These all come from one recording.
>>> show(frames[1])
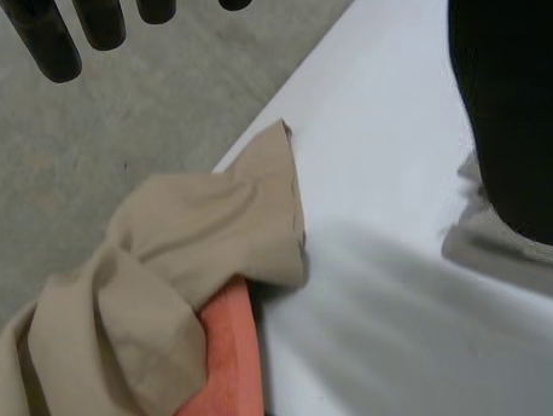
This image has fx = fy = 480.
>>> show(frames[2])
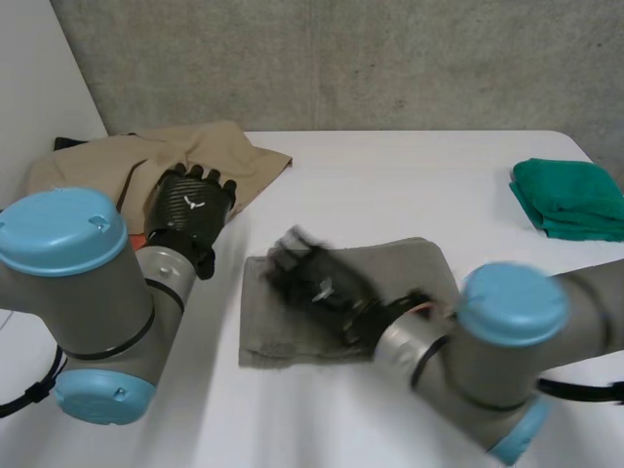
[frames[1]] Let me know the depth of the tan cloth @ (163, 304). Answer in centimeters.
29.8 cm
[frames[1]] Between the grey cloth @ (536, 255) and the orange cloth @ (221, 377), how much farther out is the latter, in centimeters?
5.9 cm
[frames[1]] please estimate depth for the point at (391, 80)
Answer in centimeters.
44.6 cm
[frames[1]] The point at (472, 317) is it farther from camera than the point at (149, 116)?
Nope
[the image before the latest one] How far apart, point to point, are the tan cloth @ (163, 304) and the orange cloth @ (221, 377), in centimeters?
5.8 cm
